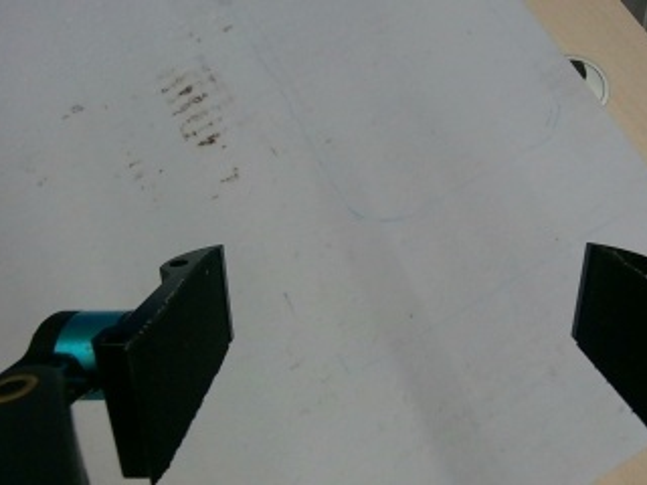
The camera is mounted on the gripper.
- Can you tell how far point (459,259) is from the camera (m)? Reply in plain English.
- Looking through the camera, point (459,259) is about 0.287 metres away.
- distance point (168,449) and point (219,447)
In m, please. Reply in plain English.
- Between point (168,449) and point (219,447), the distance is 0.217 metres.
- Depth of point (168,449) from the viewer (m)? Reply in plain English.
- The distance from the camera to point (168,449) comes out to 0.075 metres.
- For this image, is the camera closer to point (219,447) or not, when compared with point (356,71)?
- yes
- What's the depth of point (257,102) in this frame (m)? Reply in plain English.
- From the viewpoint of this photo, point (257,102) is 0.326 metres away.
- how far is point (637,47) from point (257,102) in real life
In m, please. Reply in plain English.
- The vector from point (257,102) to point (637,47) has a length of 0.311 metres.
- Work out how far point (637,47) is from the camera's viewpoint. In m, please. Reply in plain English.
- Point (637,47) has a depth from the camera of 0.339 metres.
